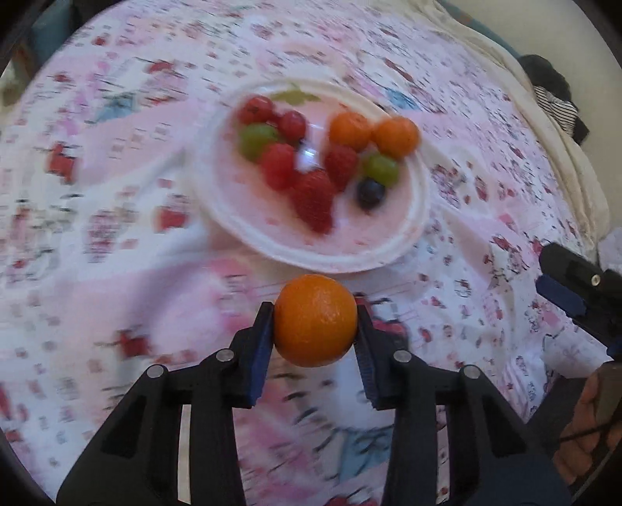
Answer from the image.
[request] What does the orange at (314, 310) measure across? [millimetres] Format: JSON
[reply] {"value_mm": 37}
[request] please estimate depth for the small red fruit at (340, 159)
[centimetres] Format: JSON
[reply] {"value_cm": 17}
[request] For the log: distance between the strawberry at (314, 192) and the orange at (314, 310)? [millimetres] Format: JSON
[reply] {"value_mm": 82}
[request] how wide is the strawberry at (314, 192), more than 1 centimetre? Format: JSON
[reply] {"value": true}
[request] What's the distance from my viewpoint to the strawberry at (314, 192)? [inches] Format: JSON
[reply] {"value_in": 6}
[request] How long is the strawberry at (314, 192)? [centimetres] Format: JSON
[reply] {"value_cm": 4}
